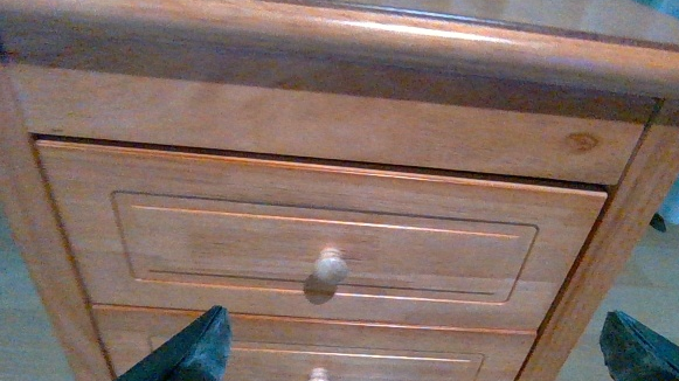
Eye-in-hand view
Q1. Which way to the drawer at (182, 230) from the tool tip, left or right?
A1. left

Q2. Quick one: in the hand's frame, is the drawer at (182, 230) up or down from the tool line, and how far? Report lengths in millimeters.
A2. down: 92

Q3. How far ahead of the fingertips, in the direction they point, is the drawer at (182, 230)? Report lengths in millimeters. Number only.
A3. 200

